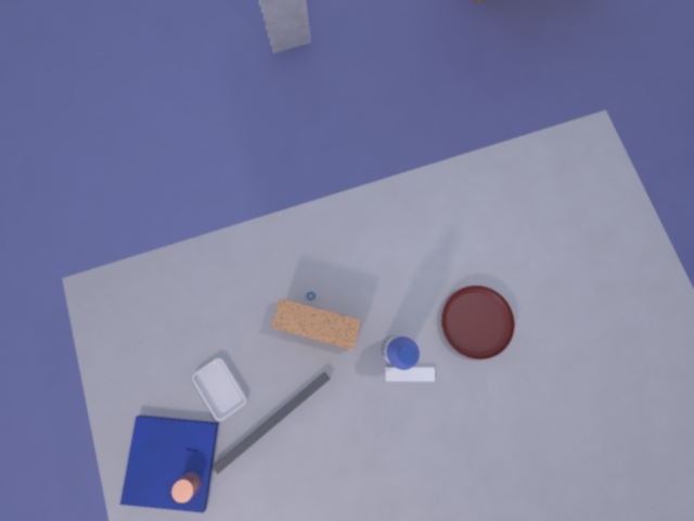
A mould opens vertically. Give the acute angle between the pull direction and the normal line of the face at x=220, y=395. 0 deg
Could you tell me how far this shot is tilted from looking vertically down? 10 deg
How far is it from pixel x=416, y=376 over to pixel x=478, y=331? 6.1 inches
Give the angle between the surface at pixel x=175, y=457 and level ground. 0 deg
